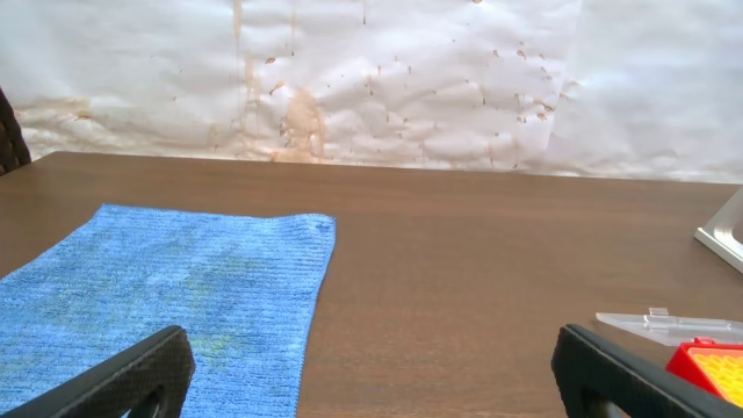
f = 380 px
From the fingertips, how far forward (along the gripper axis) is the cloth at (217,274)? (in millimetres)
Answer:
226mm along the approach axis.
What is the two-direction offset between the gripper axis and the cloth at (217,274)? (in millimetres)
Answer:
It's 161mm left and 151mm down in the gripper's frame.
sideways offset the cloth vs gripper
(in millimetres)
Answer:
My estimate is 161mm left.
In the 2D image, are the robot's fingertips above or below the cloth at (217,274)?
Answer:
In the 2D image, the robot's fingertips are below the cloth at (217,274).
